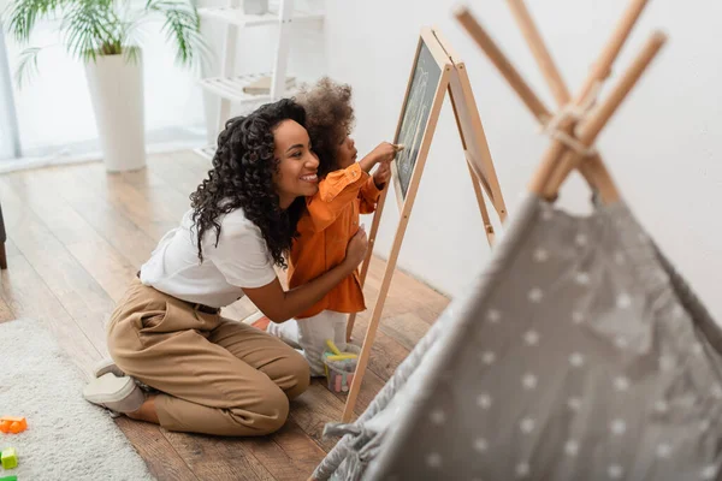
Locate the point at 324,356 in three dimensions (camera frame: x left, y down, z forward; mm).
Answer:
(99, 313, 2289)

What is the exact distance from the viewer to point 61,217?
3.41m

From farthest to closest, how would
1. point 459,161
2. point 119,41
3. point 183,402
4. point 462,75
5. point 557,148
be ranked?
point 119,41 > point 459,161 > point 183,402 > point 462,75 > point 557,148

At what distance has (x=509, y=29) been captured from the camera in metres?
2.39

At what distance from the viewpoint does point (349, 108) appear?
212cm

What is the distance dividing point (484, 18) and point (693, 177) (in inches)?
31.5

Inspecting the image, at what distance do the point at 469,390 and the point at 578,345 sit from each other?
169 mm

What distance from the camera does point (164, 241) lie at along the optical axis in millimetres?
2254

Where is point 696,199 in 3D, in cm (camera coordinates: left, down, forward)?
(-80, -10, 203)

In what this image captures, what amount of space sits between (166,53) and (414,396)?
346 cm

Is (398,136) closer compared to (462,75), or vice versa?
(462,75)

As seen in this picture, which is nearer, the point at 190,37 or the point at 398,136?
the point at 398,136

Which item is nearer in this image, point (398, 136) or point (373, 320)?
point (373, 320)

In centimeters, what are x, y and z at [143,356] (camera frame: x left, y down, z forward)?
(53, 28, 208)

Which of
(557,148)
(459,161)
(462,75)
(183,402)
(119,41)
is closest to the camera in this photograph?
(557,148)

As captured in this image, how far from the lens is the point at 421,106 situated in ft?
6.59

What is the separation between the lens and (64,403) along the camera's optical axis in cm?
217

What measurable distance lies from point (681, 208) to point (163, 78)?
2994 mm

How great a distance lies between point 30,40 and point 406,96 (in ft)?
7.90

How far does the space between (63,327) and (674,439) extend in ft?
6.17

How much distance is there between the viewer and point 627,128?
2.14 meters

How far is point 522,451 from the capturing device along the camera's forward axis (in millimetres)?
1258

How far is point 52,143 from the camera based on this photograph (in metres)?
4.12
